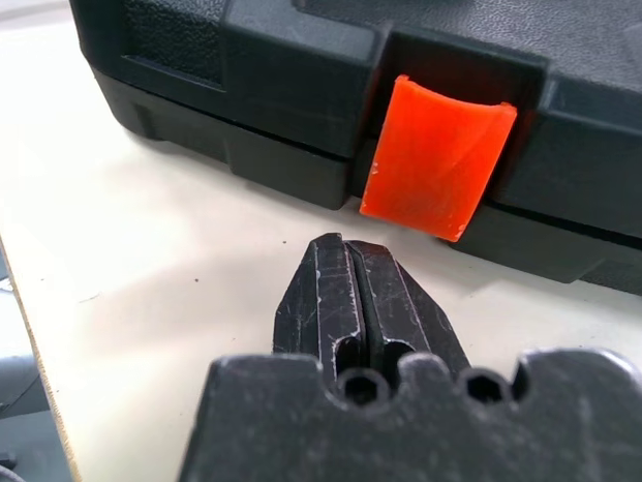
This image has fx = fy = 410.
> From where this photo was taken, how far away is point <459, 205> in cm?
10.4
> I'd like the distance from the camera to point <602, 255>. Use cm.
11.3
> Seen from the camera, which is farther off, point <396, 32> or point <223, 208>?
point <223, 208>
> Straight-line distance, point <602, 255> to point <97, 246> in cm?
14.3
> distance from camera to point <215, 37> in cm?
9.8
> How far is point <318, 10> from where the picture was taken in cm?
9.3
> Depth of point <97, 246> from the viewer in cm?
11.7
